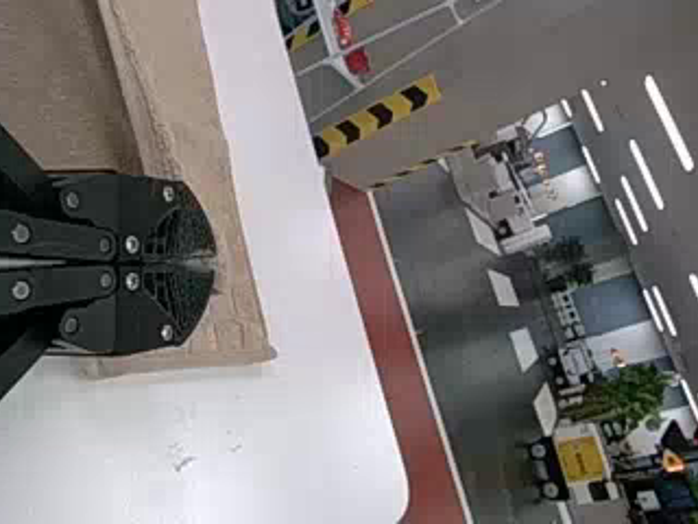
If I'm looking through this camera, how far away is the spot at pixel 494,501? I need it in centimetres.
342 centimeters
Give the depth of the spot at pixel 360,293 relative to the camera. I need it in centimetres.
267 centimeters
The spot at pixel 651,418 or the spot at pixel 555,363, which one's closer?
the spot at pixel 651,418
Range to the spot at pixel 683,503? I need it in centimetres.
1039 centimeters
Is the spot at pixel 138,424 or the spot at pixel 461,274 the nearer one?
the spot at pixel 138,424
